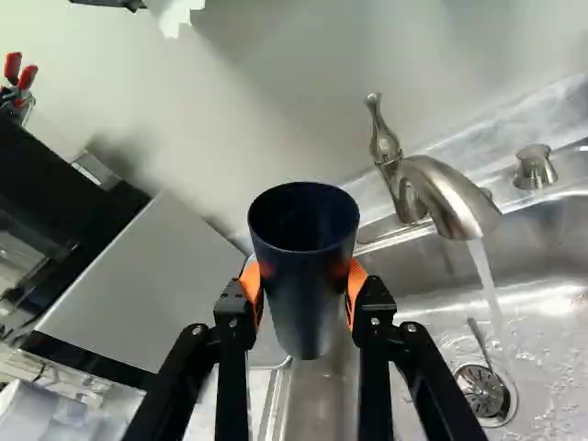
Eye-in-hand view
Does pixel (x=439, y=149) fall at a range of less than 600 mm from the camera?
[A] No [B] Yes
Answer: [B]
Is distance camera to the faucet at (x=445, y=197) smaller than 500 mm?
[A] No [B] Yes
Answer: [B]
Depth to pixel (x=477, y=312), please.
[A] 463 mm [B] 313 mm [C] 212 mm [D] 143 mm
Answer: [A]
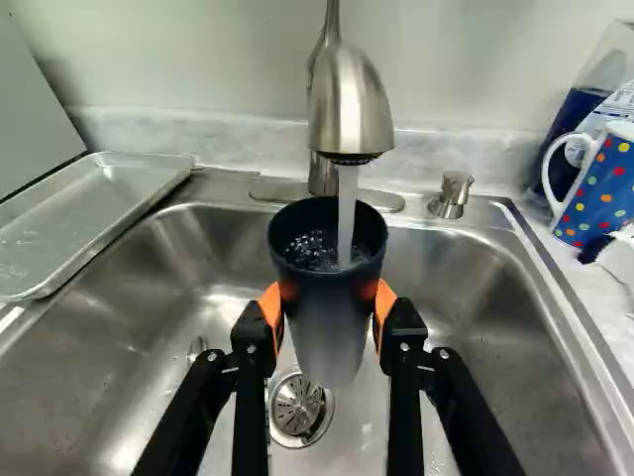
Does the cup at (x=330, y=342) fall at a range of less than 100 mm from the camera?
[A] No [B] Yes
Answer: [A]
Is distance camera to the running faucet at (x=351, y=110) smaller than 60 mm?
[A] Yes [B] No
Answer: [B]
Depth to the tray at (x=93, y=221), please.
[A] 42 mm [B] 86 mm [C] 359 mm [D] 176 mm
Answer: [C]
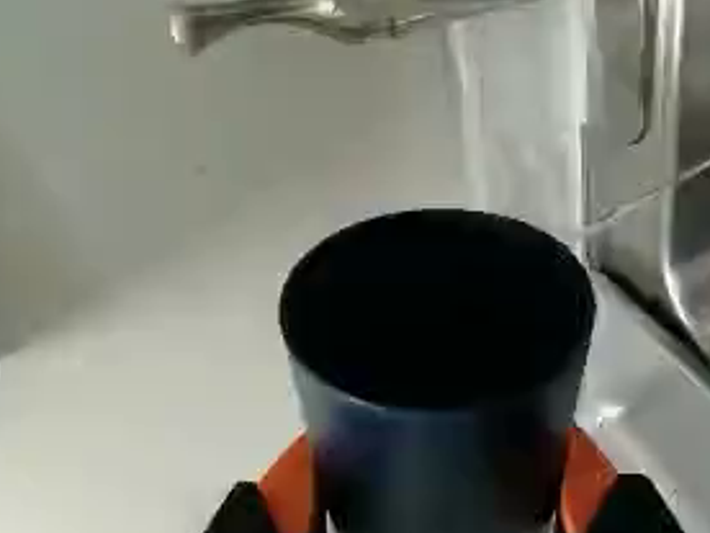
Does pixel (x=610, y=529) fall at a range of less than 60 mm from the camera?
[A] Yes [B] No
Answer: [B]
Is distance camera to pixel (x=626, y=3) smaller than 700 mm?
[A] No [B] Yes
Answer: [B]
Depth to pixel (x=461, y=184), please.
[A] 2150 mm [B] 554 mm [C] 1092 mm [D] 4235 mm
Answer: [B]
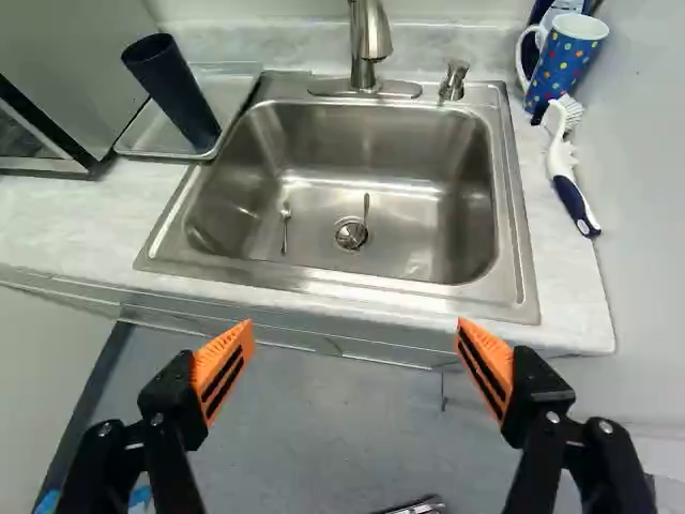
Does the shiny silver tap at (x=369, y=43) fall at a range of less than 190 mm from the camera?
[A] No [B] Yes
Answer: [A]
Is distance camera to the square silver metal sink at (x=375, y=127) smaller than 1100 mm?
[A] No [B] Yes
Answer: [B]
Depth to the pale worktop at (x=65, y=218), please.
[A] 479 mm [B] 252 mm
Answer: [A]
